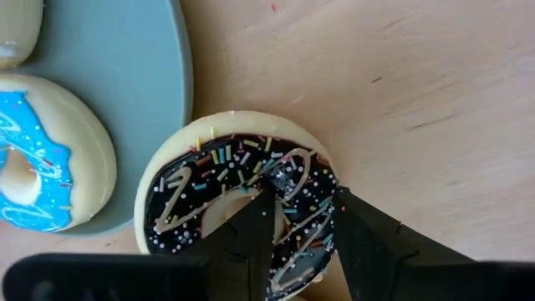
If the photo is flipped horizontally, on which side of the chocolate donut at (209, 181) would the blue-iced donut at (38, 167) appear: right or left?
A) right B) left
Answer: A
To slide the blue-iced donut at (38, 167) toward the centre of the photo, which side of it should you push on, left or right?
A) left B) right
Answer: A
